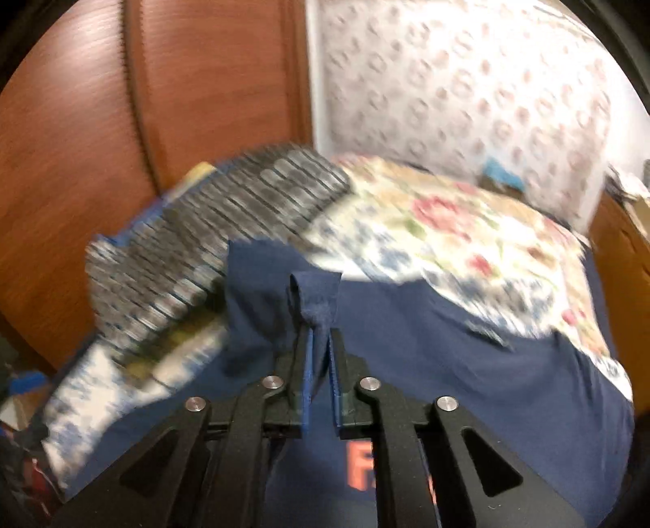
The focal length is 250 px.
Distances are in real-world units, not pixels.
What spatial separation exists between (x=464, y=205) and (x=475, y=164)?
0.89 m

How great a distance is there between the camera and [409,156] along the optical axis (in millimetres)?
1703

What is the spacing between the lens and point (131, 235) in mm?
252

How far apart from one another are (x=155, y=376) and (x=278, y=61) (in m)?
1.14

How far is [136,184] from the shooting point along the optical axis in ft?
1.87

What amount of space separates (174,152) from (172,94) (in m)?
0.19

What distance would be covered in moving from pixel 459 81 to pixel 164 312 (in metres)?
1.94

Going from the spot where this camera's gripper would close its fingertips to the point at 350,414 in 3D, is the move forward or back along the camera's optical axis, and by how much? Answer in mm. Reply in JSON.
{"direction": "back", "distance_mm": 65}

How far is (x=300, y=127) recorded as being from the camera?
3.542ft

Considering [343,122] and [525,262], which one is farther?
[343,122]

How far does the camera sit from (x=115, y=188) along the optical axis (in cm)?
51.4

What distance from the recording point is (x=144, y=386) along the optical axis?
19.2 centimetres

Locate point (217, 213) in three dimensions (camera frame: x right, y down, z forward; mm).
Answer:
(-107, -59, 246)

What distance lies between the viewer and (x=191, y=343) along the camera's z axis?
0.716 ft

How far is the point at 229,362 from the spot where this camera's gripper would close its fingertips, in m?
0.12

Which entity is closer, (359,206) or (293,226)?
(293,226)

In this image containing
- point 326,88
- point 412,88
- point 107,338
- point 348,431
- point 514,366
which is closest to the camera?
point 348,431

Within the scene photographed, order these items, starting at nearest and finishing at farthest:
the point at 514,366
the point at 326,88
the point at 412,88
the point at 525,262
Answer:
the point at 514,366
the point at 525,262
the point at 412,88
the point at 326,88

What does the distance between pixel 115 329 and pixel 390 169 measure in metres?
1.25

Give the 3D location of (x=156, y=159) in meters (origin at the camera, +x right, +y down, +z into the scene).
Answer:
(-0.472, -0.319, 0.569)

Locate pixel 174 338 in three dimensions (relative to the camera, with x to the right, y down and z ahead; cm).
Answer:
(-13.4, 6.5, 20.1)

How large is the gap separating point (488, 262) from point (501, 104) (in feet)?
4.39

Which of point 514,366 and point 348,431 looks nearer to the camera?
point 348,431

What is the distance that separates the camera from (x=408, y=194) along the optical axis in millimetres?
997

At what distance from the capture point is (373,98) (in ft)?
5.07

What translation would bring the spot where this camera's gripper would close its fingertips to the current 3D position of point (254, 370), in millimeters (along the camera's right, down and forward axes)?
(-52, 43, 53)

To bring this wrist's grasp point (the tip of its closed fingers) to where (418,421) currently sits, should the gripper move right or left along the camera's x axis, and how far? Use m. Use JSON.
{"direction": "right", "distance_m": 0.028}
